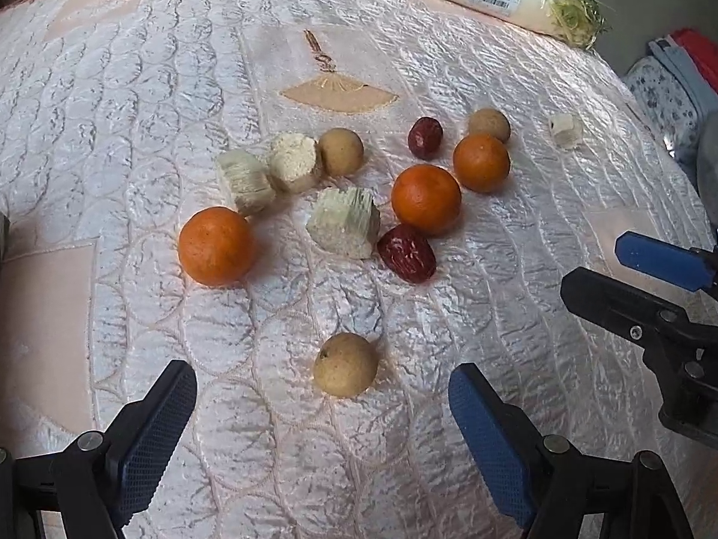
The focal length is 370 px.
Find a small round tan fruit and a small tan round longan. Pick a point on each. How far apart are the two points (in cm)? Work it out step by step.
Small round tan fruit: at (344, 369), depth ≈ 12.9 cm
Small tan round longan: at (491, 121), depth ≈ 19.5 cm
Difference in the image plane ≈ 15.9 cm
Depth difference = 19.5 − 12.9 = 6.6 cm
Total distance = √(difference in the image plane² + depth difference²) = √(15.9² + 6.6²) = 17.2 cm
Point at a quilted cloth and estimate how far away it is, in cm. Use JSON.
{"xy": [307, 526], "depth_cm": 11.9}
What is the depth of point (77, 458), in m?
0.06
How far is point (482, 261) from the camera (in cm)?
17.7
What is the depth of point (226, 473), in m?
0.12
